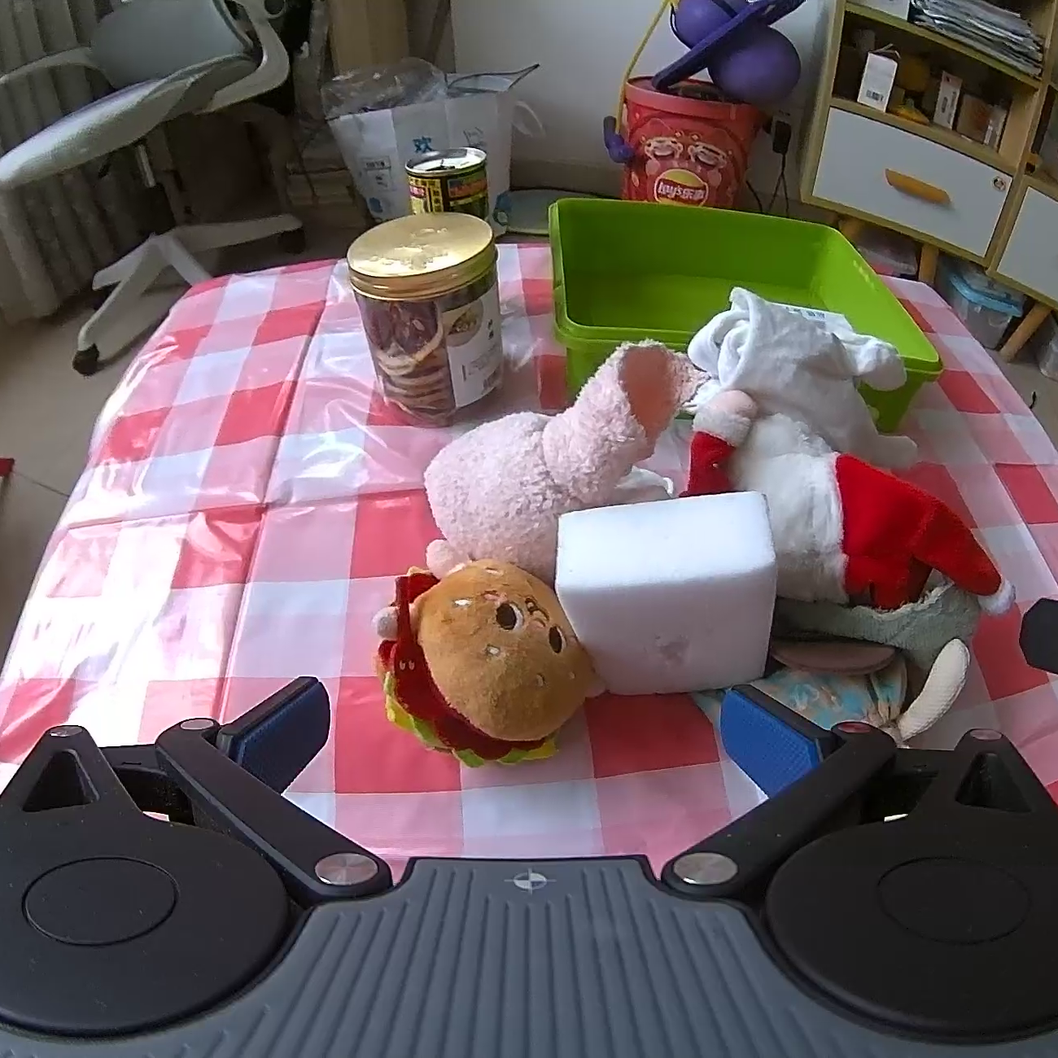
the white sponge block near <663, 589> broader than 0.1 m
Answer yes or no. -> No
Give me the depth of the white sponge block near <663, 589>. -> 18.3 cm
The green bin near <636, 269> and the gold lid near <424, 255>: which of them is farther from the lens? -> The green bin
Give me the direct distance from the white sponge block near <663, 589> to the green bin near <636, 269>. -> 38.4 cm
